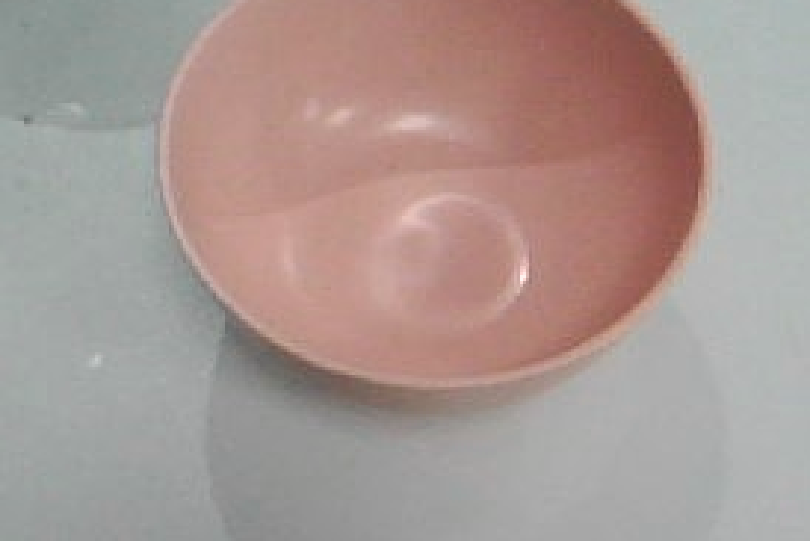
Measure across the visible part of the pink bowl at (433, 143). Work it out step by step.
Actual size ≈ 13.4 cm
Edges: (161, 162), (705, 162)
Size in pixels = 705 − 161 = 544 px
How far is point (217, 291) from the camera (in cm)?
33.1
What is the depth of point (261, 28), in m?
0.379
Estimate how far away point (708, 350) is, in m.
0.396
